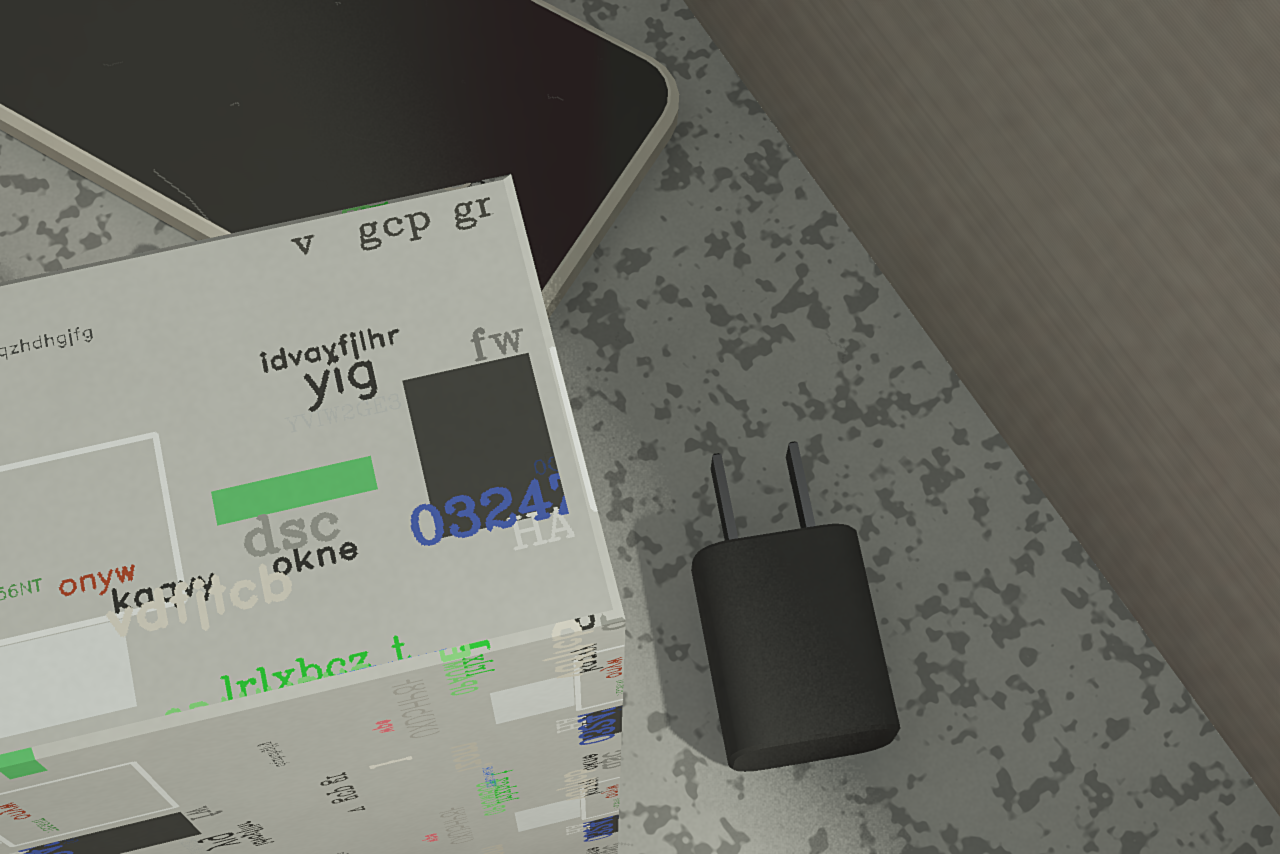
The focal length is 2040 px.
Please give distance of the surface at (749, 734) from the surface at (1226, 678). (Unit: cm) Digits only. 7
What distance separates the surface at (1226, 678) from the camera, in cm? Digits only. 32
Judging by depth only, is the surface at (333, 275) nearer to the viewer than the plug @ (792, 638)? Yes.
